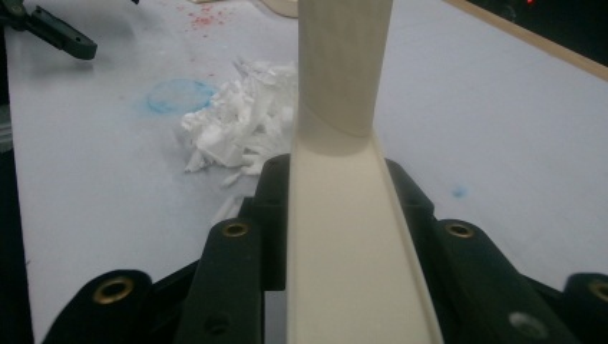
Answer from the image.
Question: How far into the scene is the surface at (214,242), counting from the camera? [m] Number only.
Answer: 0.068

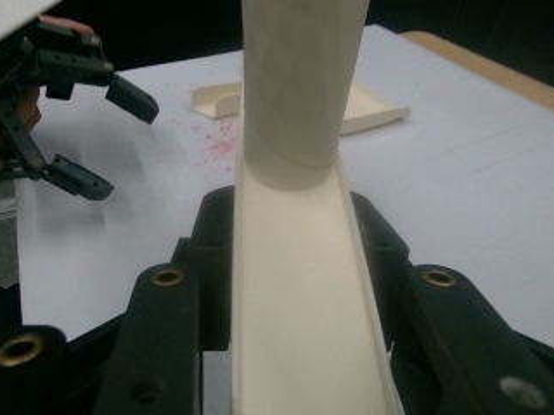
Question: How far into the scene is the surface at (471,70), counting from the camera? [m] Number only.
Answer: 0.501

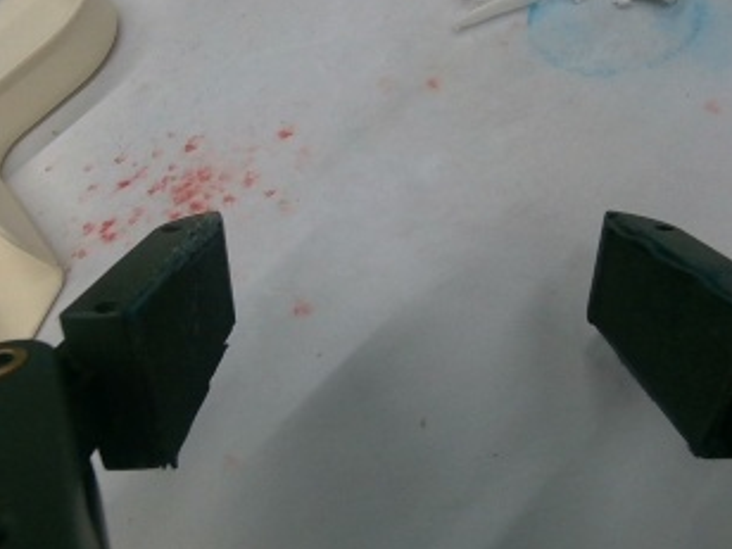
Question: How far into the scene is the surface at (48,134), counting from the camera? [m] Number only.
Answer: 0.189

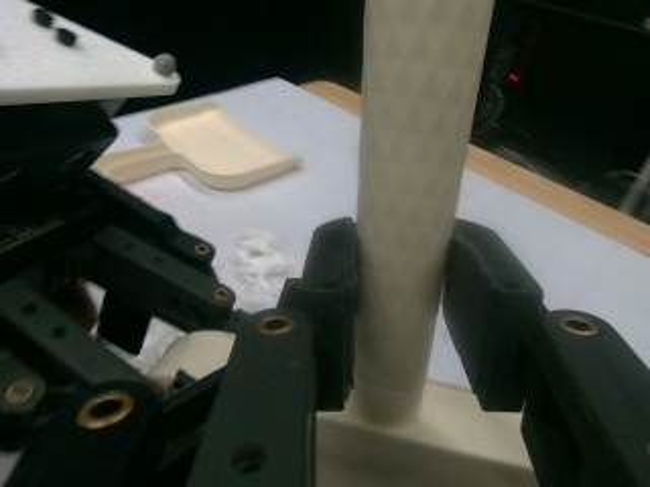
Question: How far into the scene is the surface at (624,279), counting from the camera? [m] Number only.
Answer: 0.368

